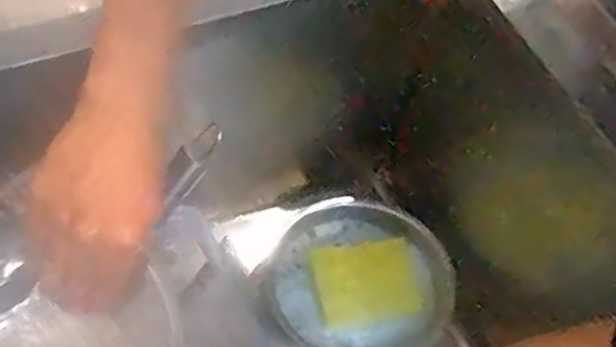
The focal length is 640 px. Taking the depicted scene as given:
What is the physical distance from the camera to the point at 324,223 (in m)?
0.677

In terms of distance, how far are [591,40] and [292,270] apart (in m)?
0.326

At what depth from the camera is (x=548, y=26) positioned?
20.16 inches

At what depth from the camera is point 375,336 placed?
62.3 centimetres

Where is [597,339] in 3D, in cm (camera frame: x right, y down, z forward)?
(12.3, 7.3, 29.6)

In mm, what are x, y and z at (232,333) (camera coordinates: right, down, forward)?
(-75, 159, 625)

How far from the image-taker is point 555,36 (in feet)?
1.671

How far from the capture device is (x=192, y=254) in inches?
26.46

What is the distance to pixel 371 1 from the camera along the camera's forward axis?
52.7 centimetres

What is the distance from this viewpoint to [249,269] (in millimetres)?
661

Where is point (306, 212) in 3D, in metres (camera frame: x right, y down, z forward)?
(-0.004, 0.042, 0.690)

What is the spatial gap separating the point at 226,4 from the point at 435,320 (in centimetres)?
33.9

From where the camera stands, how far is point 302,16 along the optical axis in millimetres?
510

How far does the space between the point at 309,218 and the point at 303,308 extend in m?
0.097

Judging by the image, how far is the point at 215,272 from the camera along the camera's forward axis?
662 millimetres
